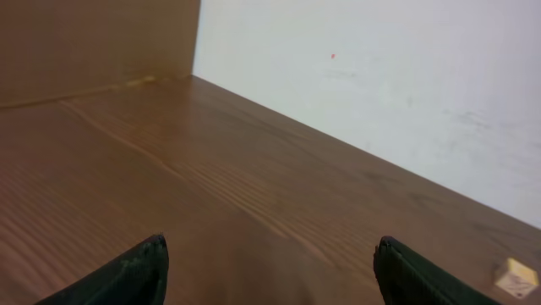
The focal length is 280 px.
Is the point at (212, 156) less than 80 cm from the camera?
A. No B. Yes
B
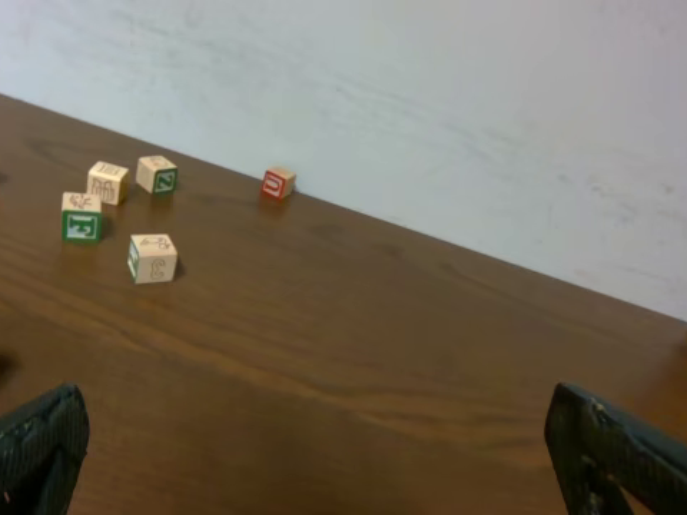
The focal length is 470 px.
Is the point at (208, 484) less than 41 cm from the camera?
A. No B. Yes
B
